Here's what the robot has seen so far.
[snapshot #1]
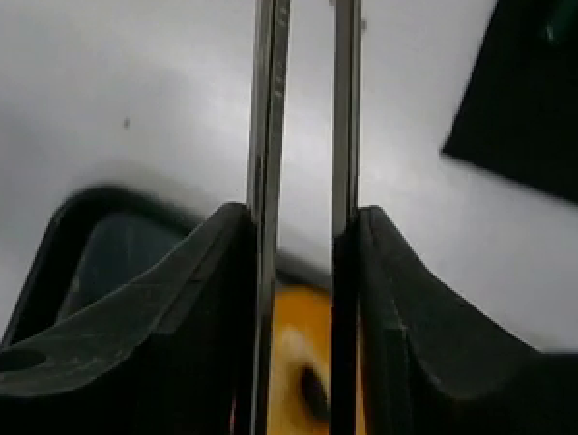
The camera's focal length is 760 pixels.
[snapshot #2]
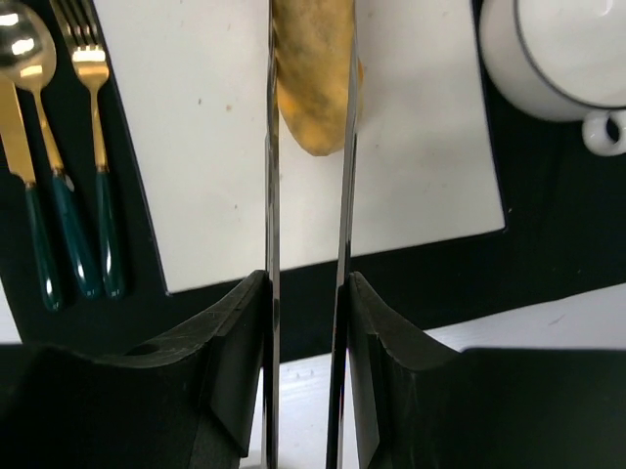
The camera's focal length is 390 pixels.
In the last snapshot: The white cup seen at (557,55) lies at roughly 8.8 inches from the camera.
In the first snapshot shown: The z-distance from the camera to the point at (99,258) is 17.8 inches.
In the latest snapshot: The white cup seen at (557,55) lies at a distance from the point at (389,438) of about 9.8 inches.
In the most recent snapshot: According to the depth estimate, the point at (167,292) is 9.3 inches from the camera.
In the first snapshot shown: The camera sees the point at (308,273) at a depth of 16.3 inches.
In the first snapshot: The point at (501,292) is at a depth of 15.3 inches.
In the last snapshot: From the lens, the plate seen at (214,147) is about 9.3 inches away.
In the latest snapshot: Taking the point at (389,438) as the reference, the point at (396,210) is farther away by 6.9 inches.
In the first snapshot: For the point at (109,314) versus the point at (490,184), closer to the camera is the point at (109,314).
